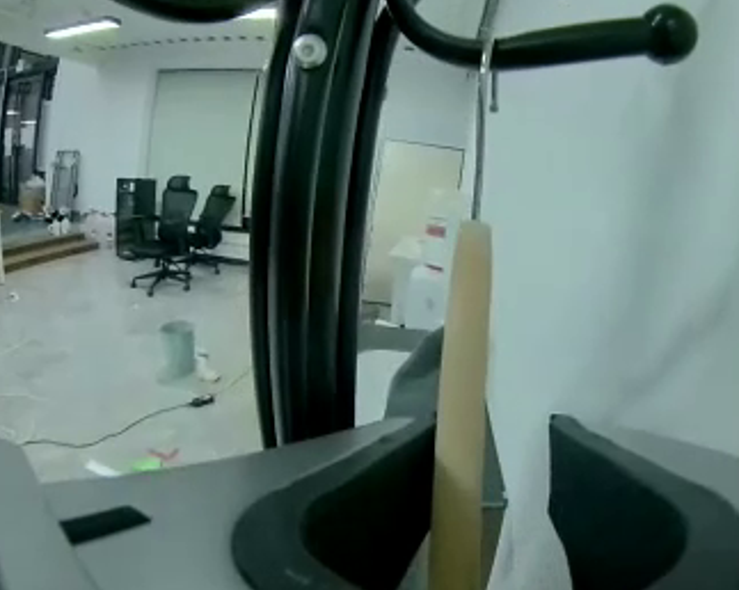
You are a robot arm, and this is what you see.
Prompt: I'm trying to tell which is farther from the camera, the point at <666, 30> or the spot at pixel <570, 225>.
Response: The spot at pixel <570, 225>

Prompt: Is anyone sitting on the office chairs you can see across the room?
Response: No, they're empty.

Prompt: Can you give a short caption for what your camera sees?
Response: Gripper at a wooden hanger on a rack

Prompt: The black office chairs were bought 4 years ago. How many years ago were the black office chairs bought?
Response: The black office chairs were bought 4 years ago.

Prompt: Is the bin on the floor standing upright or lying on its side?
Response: Standing upright.

Prompt: Quick check: how far is the spot at pixel <451, 8> from the point at <666, 30> in m?
Response: Roughly 3.37 m

